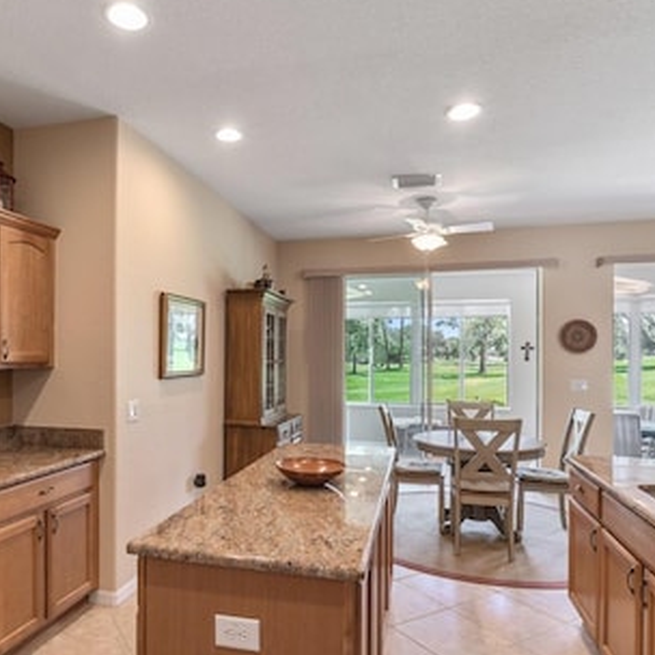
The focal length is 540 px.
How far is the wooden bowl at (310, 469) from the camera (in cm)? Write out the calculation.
Endpoints: (277, 469), (344, 469)
Real size ≈ 26.6 cm
Apparent size = 344 - 277 = 67 px
Depth = focal length · real size / apparent size = 540 · 26.6 / 67 = 214.4 cm
